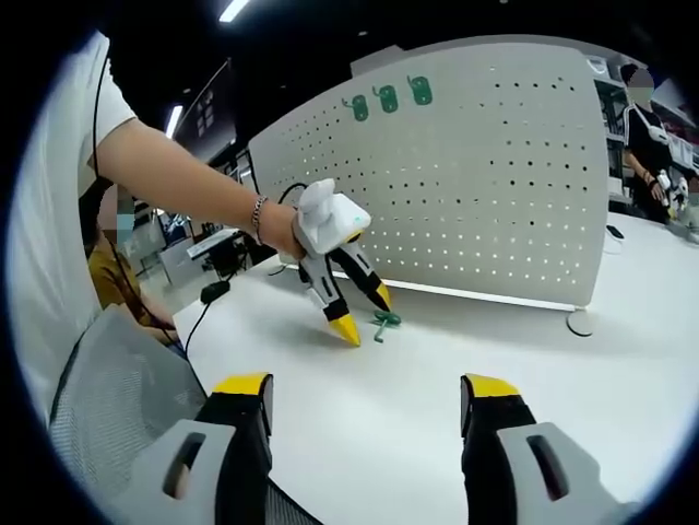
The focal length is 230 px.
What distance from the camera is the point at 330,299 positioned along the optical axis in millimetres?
282

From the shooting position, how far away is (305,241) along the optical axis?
26.8 cm

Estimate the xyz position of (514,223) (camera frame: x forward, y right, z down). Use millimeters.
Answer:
(253, 201, -59)

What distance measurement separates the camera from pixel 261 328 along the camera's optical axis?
1.226 ft

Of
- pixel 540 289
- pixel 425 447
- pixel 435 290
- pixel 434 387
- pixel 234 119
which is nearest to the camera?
pixel 425 447

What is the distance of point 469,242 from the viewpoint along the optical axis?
306 millimetres

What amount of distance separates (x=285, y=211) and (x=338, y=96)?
22.3 cm

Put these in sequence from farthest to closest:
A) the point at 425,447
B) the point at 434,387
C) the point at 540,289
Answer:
the point at 540,289 > the point at 434,387 > the point at 425,447

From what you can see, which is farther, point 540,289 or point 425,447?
point 540,289

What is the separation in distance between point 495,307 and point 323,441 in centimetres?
29.0

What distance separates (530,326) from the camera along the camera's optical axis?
0.811 ft

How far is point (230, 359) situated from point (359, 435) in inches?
9.60

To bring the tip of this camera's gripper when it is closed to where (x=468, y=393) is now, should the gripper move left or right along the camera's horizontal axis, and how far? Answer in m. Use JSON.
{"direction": "right", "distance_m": 0.036}

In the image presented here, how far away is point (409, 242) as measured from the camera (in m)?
0.366

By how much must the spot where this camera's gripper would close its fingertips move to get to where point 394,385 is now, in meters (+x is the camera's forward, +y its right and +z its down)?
(0.100, 0.024, 0.072)

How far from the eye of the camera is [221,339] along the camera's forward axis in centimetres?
35.9

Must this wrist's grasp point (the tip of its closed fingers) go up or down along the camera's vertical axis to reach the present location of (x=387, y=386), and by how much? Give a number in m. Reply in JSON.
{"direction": "down", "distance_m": 0.074}

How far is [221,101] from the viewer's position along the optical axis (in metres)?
0.537

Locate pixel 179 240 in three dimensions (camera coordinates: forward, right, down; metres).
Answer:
(3.737, -3.866, -0.603)

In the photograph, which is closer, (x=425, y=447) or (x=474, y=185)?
(x=425, y=447)

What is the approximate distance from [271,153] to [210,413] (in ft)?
1.780

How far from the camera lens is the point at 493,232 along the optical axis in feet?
0.911

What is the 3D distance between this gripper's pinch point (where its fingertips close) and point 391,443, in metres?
0.110

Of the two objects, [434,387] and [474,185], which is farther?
[474,185]

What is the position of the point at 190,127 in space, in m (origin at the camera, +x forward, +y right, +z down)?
(0.685, -0.787, -0.646)

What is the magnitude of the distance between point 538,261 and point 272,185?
567 mm

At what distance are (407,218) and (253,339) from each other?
0.322 meters
